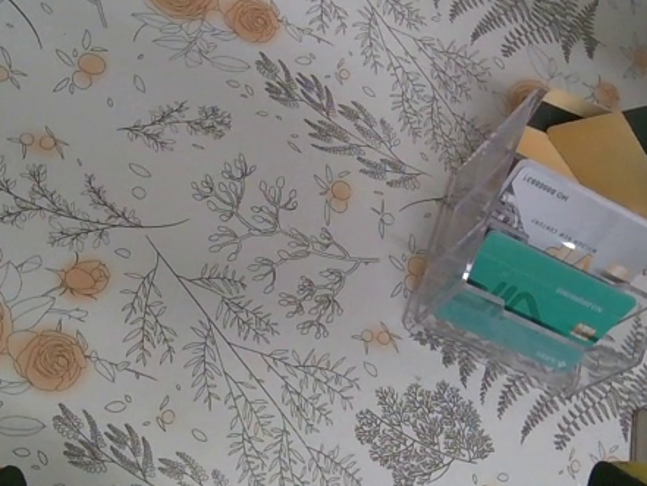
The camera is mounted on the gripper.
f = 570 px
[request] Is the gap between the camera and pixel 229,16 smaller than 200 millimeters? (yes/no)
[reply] No
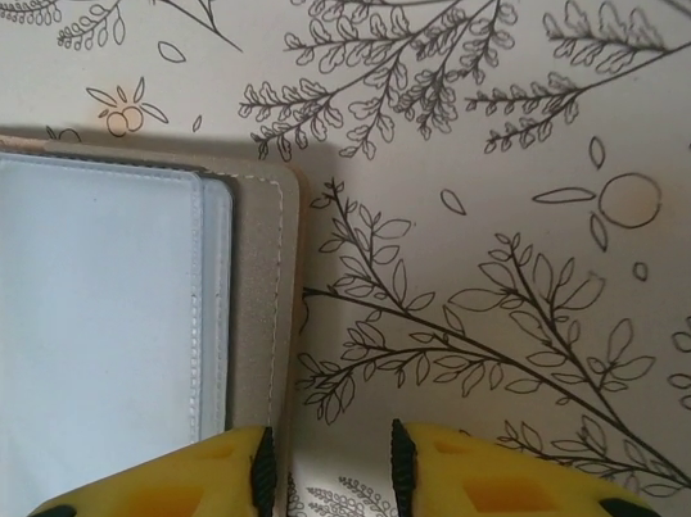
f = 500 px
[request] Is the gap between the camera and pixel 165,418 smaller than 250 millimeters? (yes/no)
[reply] Yes
